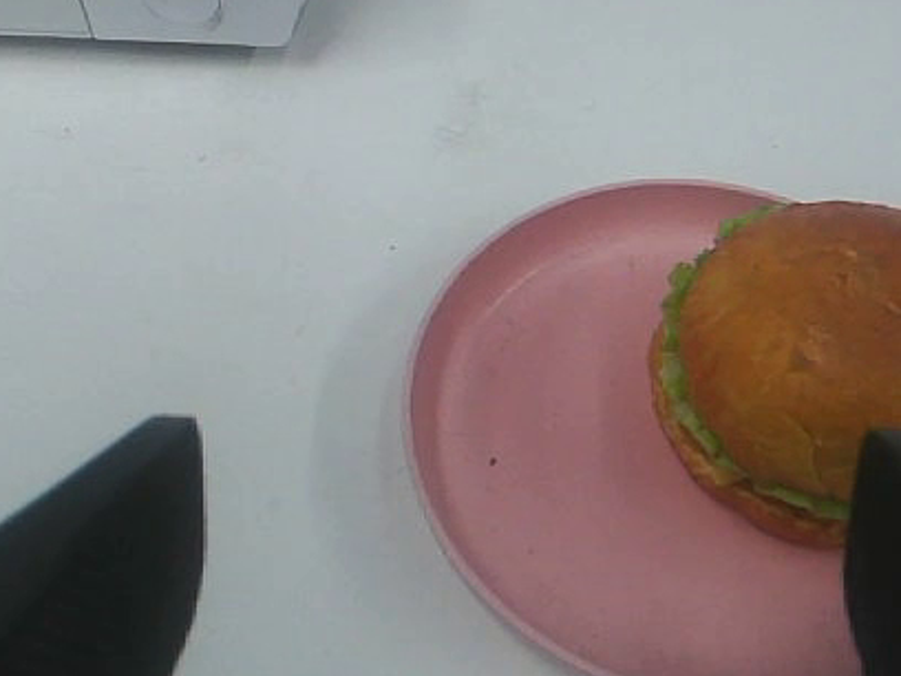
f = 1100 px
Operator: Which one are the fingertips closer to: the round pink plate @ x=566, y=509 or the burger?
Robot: the burger
